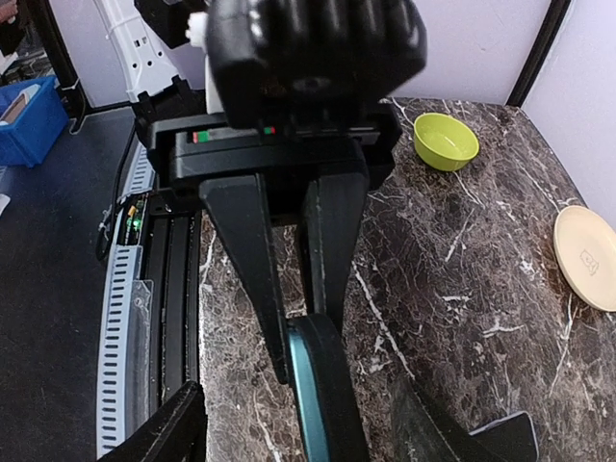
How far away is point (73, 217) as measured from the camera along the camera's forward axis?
0.428 m

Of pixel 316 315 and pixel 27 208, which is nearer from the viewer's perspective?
pixel 316 315

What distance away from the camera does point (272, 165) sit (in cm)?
10.8

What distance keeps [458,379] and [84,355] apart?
44.5 centimetres

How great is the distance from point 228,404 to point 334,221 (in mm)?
287

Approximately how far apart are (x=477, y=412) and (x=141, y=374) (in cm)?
38.7

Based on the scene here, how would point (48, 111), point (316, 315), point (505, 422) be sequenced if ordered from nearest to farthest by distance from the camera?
point (316, 315)
point (505, 422)
point (48, 111)

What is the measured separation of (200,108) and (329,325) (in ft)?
1.240

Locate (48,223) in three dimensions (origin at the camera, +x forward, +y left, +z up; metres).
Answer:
(0.421, 0.398, 0.013)

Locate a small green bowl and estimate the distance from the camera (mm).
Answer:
[445,141], 518 mm

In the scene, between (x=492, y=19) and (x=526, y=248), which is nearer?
(x=526, y=248)

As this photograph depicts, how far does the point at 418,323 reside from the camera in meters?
0.365

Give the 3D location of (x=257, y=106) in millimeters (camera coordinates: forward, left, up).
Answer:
(63, 8, 25)

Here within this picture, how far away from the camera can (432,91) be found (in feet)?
2.176

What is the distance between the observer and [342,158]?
0.112 m

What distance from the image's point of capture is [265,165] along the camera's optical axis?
4.23 inches

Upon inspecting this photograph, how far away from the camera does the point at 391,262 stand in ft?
1.341

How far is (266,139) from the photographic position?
0.110m
